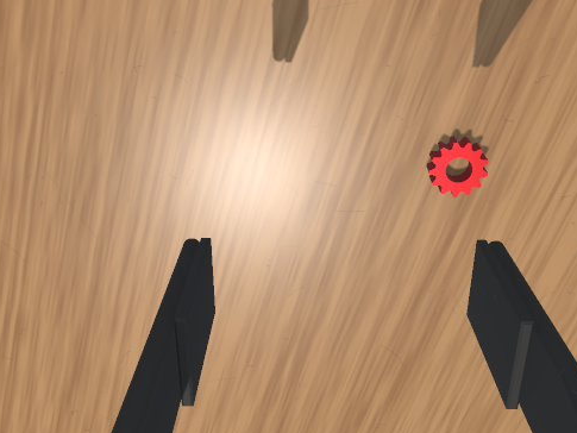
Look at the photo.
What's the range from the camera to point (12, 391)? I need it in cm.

Maybe 32.3 cm.

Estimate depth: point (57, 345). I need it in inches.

12.2 in from the camera.

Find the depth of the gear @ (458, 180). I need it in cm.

It's about 25.9 cm away.

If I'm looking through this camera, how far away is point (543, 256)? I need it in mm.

Its depth is about 276 mm.

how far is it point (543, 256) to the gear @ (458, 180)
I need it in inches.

Close to 2.2 in.

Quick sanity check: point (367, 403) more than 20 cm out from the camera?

yes

